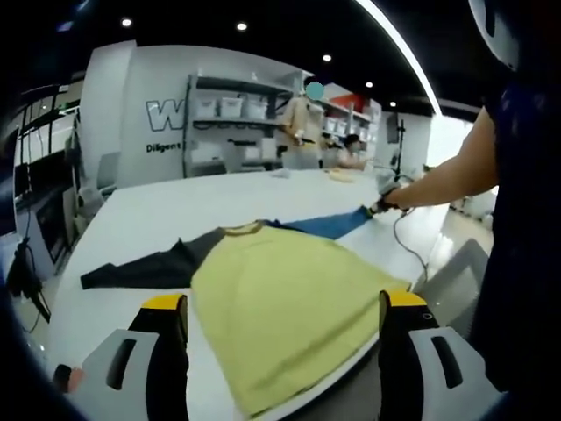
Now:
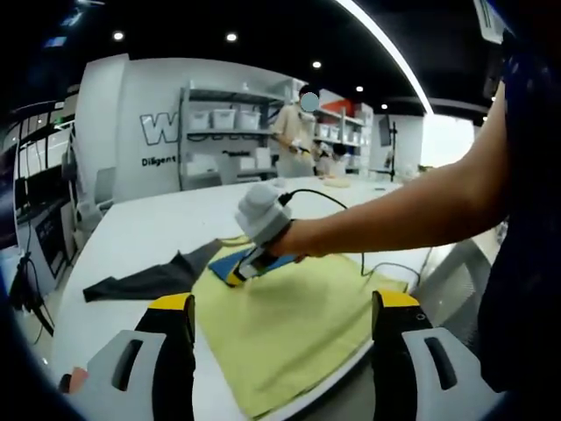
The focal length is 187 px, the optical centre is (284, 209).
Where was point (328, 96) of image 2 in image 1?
[336, 89]
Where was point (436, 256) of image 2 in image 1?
[437, 258]
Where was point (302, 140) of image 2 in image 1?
[308, 132]
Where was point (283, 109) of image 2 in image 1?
[292, 100]
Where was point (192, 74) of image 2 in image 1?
[200, 63]
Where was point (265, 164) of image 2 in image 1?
[270, 154]
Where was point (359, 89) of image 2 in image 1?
[369, 84]
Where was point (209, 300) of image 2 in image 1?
[210, 291]
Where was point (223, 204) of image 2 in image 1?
[227, 193]
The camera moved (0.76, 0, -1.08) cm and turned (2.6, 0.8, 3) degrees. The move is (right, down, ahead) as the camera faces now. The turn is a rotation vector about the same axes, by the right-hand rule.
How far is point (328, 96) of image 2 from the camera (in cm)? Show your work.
Match in image 1: (336, 89)
Lens distortion: too large to triangulate
Depth by eye ≈ 389.5 cm
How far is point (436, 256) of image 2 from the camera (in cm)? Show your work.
Match in image 1: (437, 258)
Lens distortion: too large to triangulate
Depth by eye ≈ 40.6 cm
